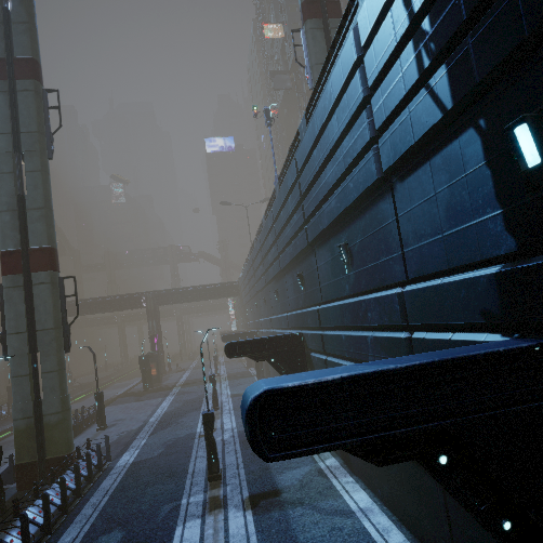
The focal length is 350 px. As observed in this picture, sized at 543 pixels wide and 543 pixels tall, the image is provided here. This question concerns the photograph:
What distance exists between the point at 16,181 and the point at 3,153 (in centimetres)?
131

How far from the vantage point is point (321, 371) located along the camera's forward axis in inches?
153

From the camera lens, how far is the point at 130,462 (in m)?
15.5

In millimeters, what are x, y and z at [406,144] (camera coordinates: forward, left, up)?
(6519, -2462, 2297)

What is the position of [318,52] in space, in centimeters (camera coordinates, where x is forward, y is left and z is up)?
(1901, -248, 1143)

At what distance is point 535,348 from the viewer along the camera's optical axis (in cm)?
387

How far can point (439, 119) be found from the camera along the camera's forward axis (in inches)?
220

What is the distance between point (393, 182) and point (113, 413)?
28263mm

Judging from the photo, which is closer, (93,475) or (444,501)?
(444,501)

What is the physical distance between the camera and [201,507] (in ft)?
35.0

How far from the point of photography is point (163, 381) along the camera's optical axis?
141 feet

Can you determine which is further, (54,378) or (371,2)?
(54,378)

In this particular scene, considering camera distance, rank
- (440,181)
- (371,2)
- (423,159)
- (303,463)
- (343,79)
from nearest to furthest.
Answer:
1. (440,181)
2. (423,159)
3. (371,2)
4. (343,79)
5. (303,463)

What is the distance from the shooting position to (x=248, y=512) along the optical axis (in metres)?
10.0

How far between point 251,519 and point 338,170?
33.7ft

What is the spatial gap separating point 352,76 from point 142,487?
15180mm

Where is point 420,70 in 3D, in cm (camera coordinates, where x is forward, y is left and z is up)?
(595, -245, 328)

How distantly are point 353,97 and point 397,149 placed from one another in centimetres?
245

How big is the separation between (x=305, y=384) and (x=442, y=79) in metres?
5.02

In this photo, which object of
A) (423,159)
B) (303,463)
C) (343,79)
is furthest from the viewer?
(303,463)

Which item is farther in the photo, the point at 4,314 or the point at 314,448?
the point at 4,314

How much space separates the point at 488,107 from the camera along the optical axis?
4922 mm

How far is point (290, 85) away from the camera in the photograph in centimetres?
5296
